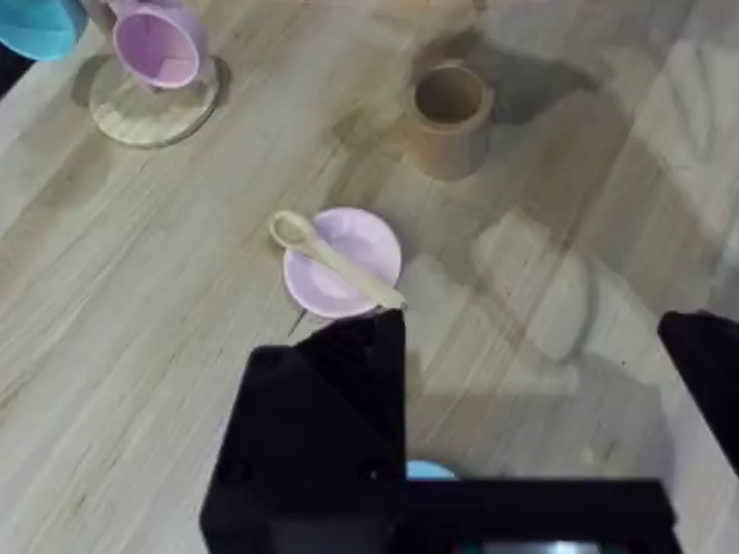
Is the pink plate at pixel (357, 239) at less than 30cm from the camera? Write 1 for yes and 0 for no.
0
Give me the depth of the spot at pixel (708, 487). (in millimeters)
~313mm
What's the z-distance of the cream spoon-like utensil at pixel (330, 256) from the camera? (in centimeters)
~37.4cm
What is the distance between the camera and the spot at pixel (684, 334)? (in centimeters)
~15.7cm
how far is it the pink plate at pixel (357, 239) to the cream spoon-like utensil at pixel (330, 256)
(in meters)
~0.025m
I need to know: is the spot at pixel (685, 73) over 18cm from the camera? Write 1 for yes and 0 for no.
1
